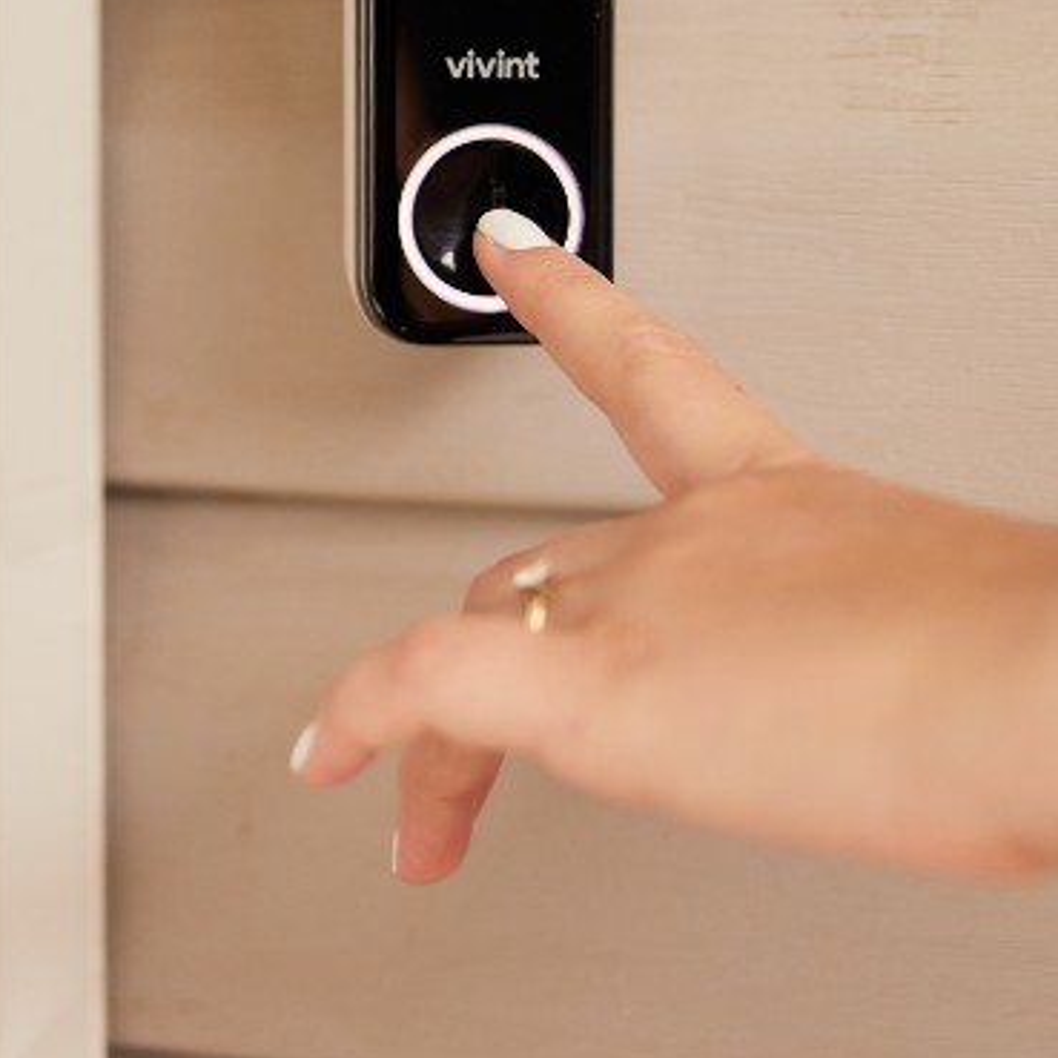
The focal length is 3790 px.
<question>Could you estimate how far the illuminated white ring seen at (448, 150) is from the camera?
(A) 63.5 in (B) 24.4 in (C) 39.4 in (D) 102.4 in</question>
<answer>(B) 24.4 in</answer>
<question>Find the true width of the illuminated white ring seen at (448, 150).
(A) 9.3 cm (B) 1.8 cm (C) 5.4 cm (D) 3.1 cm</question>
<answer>(D) 3.1 cm</answer>
